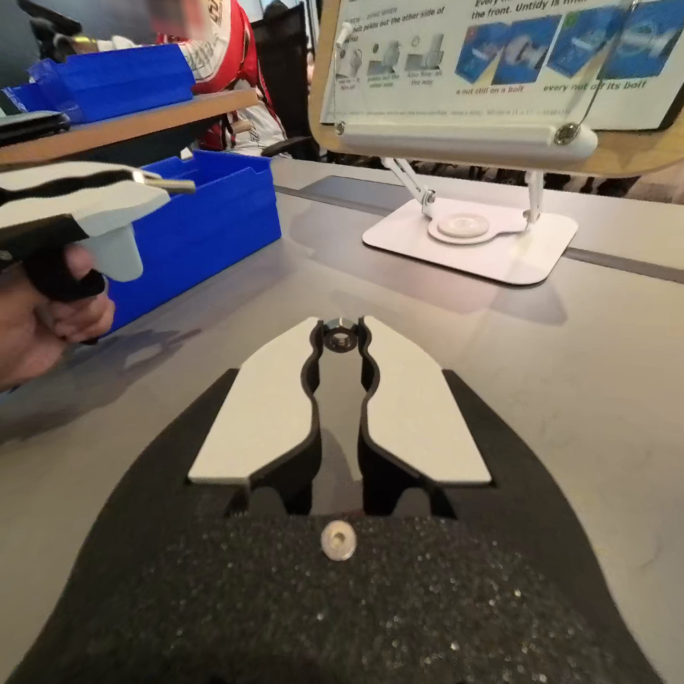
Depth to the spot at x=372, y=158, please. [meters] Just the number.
2.469
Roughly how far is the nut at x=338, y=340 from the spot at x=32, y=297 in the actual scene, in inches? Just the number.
8.0
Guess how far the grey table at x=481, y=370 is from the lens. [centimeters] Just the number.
22.3
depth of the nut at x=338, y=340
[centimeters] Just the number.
14.0
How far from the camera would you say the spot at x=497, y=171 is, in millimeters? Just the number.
2157
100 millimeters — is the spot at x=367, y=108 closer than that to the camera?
no
